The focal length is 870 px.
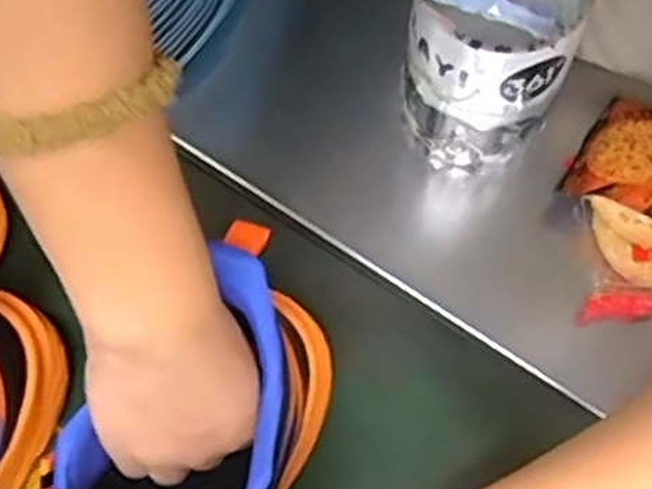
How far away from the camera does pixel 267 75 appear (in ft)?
1.897

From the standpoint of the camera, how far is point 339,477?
452 millimetres

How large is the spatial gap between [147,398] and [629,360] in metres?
0.382

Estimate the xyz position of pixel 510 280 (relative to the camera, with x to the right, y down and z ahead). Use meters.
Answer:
(0.128, 0.025, 0.601)

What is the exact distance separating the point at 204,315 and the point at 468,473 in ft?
0.615

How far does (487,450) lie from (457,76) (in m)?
0.192

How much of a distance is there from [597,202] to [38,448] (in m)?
0.310

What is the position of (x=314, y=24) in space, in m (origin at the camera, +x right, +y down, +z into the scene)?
(-0.007, -0.146, 0.585)

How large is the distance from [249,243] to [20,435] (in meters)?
0.154

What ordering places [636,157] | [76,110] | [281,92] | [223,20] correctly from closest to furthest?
[76,110]
[636,157]
[223,20]
[281,92]

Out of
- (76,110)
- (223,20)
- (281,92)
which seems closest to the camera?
(76,110)

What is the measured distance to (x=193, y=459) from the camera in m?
0.370

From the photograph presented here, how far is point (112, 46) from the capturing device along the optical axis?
0.876 ft

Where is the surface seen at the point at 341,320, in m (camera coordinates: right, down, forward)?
(0.008, 0.041, 0.474)

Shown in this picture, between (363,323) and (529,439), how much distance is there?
10.7 centimetres

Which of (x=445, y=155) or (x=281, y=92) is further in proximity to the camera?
(x=281, y=92)

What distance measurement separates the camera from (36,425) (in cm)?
44.8

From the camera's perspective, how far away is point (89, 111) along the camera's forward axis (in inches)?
10.55

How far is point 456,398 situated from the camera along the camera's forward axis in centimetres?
46.1

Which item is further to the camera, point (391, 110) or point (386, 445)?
point (391, 110)

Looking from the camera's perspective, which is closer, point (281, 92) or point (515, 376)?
point (515, 376)

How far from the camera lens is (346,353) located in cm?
47.1

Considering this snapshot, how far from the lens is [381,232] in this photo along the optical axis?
60.9 centimetres
